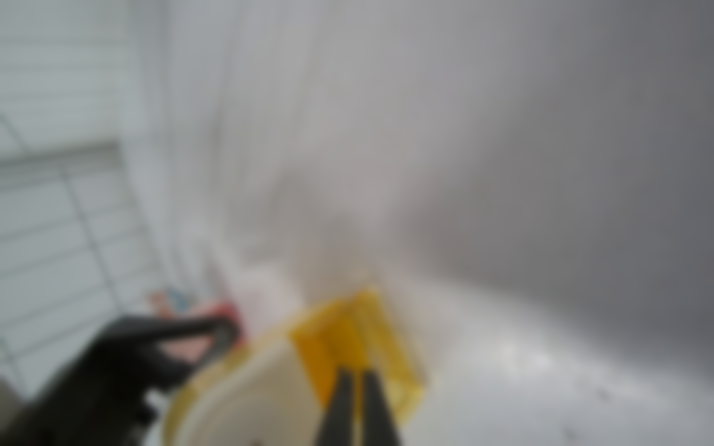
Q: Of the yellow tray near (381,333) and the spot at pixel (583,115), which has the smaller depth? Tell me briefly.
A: The spot at pixel (583,115) is closer.
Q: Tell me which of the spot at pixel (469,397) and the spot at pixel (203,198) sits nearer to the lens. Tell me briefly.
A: The spot at pixel (469,397) is in front.
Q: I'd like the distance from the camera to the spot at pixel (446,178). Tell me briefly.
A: Maybe 90 mm.
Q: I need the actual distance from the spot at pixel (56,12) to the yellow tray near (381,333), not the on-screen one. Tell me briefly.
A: 411 mm
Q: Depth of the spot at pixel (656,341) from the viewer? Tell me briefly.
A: Close to 66 mm.
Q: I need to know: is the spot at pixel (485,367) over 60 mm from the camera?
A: yep
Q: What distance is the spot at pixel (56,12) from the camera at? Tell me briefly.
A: 292 mm or so.
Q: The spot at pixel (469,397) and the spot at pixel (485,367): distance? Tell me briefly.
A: Close to 17 mm.
